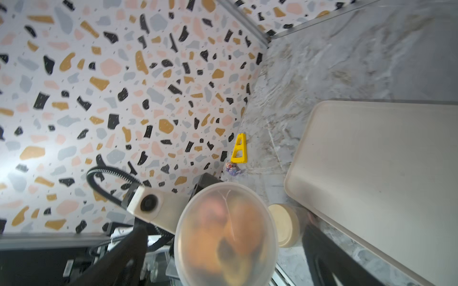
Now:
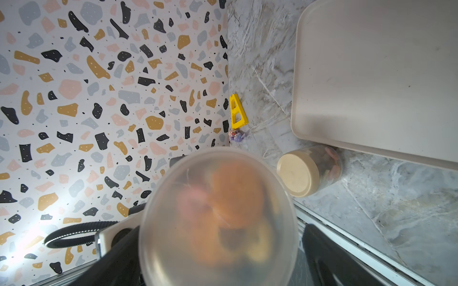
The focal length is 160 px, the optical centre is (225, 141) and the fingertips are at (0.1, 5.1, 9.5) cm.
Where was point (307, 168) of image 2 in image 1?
[291, 224]
